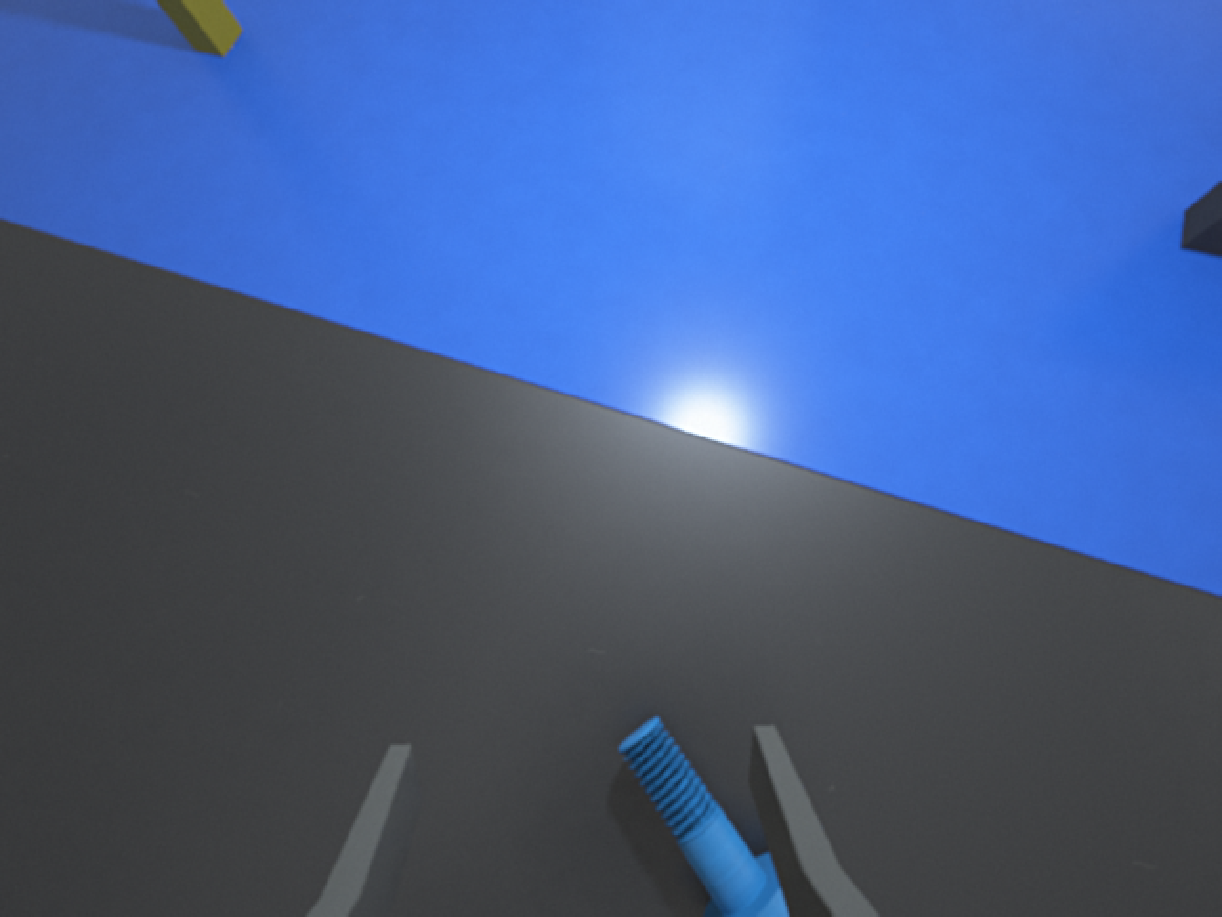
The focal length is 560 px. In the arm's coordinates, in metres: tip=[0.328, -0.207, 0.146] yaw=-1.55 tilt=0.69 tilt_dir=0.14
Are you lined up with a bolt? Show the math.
Bolt: at (703, 830)
Going straight down, the gripper lands at: (619, 701)
Error right in the picture ≈ 0.028 m
Error up in the picture ≈ -0.039 m
Picture right, in the arm's axes = (cos(yaw), sin(yaw)) = (cos(-1.55), sin(-1.55)) = (0.021, -1.000)
Picture up, in the arm's axes = (-sin(yaw), cos(yaw)) = (1.000, 0.021)
Move = error right × picture right + error up × picture up = 0.028 × (0.021, -1.000) + (-0.039) × (1.000, 0.021) = (-0.038, -0.029) m
New position = tip + move = (0.328, -0.207) + (-0.038, -0.029) = (0.290, -0.236) m
Length of the move = √((-0.038)² + (-0.029)²) = 0.048 m
Lined up (within 0.02 m)? 0.048 ≥ 0.02, so no
